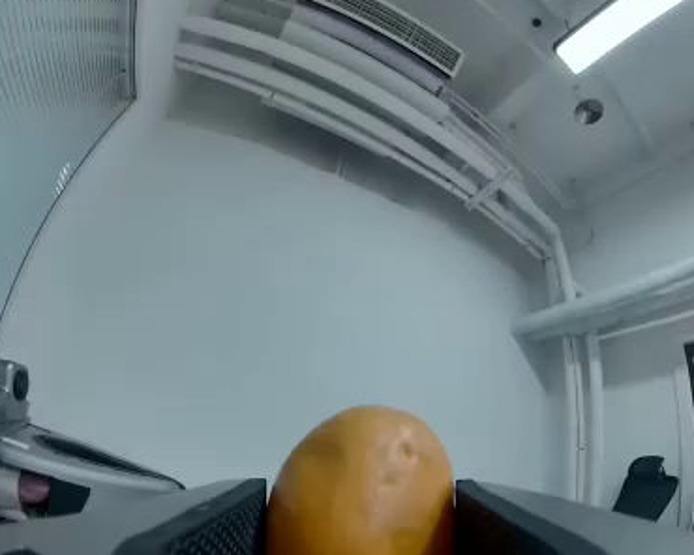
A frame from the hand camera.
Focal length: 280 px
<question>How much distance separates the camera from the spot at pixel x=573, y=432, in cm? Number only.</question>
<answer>147.4</answer>
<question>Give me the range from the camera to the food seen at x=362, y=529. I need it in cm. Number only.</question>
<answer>6.6</answer>
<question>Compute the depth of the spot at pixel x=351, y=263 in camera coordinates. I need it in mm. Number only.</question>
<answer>1569</answer>
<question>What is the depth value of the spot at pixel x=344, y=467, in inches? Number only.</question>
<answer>3.2</answer>
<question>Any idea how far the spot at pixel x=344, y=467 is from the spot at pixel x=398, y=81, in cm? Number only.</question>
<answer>184.2</answer>
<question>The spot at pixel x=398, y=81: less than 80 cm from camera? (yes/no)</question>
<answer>No.</answer>
